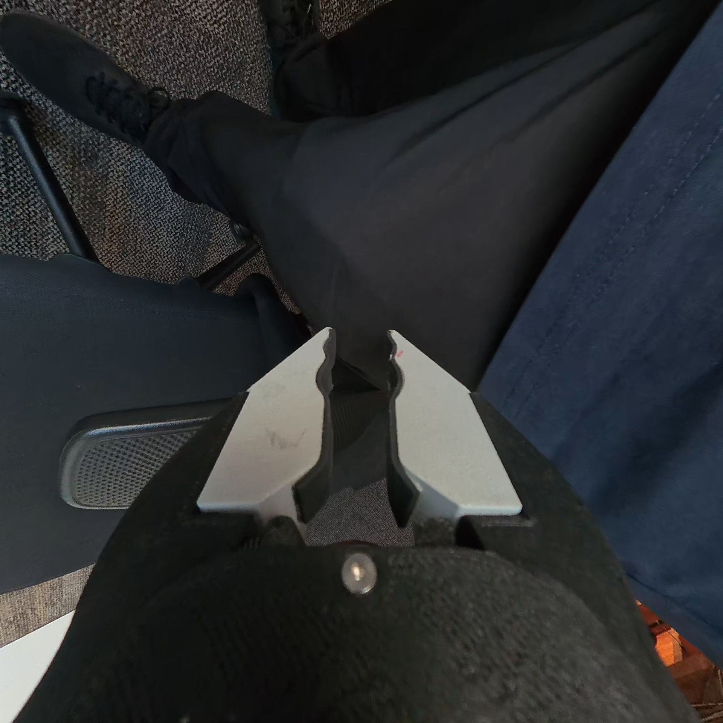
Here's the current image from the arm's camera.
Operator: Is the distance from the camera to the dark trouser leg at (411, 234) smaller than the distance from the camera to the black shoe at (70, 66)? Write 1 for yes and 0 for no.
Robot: 1
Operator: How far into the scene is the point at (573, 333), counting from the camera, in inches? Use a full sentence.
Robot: Seen from the camera, the point at (573, 333) lies at a depth of 3.6 in.
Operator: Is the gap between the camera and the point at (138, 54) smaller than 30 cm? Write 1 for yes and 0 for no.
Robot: 0
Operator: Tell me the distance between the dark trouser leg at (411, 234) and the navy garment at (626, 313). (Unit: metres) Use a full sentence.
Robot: In the real scene, the dark trouser leg at (411, 234) and the navy garment at (626, 313) are separated by 0.101 m, point to point.
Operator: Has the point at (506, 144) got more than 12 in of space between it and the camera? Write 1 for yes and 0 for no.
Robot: 0
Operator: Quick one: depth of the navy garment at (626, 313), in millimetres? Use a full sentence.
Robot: Along the camera's viewing axis, the navy garment at (626, 313) is 83 mm out.
